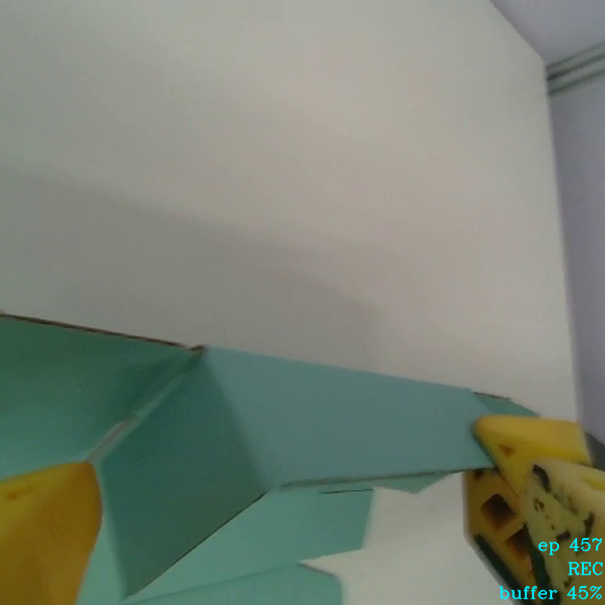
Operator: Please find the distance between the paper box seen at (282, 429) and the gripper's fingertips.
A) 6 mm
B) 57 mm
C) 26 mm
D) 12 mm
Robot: C
